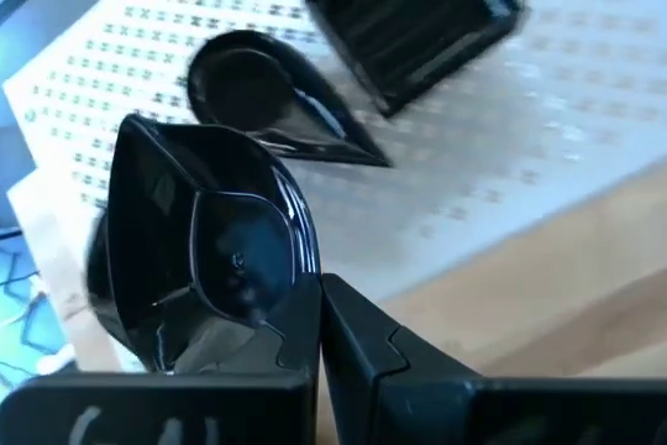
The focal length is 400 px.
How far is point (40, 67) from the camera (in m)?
0.250
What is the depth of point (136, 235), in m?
0.147
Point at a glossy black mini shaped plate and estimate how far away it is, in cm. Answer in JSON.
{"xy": [258, 92], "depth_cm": 18.6}
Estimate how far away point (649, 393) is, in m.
0.036
